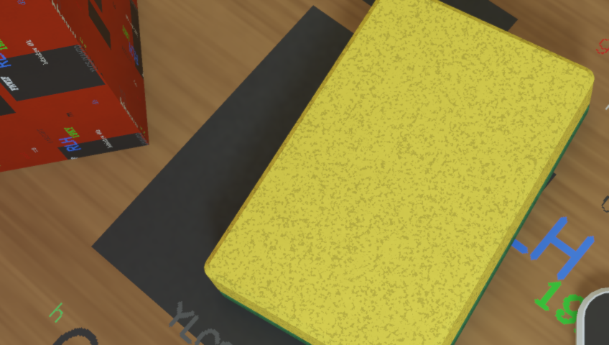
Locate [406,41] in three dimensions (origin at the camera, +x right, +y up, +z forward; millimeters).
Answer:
(31, 40, 359)

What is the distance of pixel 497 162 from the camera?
0.34 meters

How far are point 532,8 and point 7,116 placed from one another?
173 millimetres

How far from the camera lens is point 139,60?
395mm

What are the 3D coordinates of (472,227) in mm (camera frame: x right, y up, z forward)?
(48, -16, 334)

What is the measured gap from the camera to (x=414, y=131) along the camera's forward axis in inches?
13.68

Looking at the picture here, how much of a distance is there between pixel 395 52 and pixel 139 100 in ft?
0.29

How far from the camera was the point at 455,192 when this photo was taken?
1.110ft

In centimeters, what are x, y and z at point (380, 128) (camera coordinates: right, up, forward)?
(2.3, 1.3, 34.9)

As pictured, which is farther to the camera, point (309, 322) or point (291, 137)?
point (291, 137)

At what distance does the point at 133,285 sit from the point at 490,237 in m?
0.12

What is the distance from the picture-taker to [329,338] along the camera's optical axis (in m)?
0.33

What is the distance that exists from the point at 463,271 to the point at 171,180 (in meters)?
0.11

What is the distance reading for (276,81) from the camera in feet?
1.27

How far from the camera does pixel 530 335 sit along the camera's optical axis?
0.34m

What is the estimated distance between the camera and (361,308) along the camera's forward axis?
12.98 inches

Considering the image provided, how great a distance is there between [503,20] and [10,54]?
0.528 ft

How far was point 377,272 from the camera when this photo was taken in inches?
13.10

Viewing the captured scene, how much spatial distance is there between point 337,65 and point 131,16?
0.08 metres
